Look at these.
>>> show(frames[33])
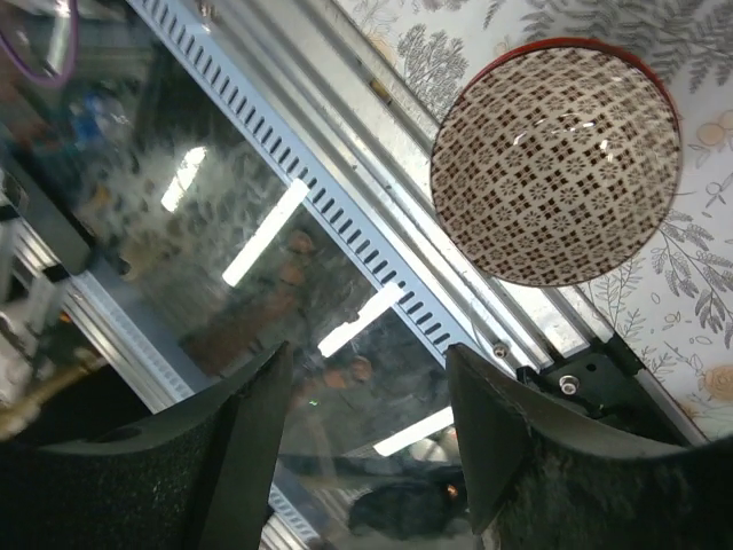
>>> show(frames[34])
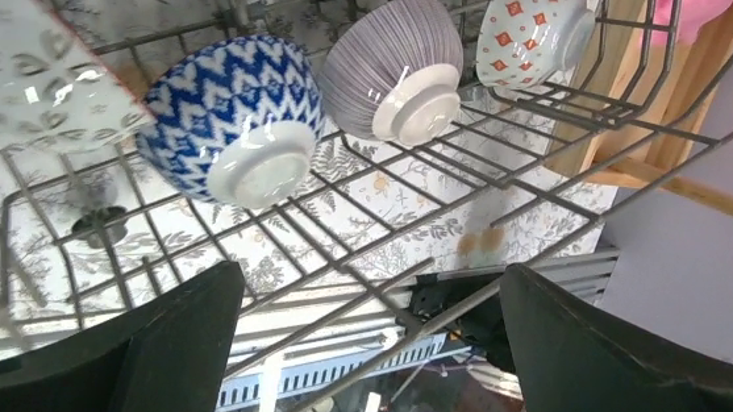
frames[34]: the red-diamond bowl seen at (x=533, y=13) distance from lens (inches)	14.7
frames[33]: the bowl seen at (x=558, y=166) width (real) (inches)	4.6
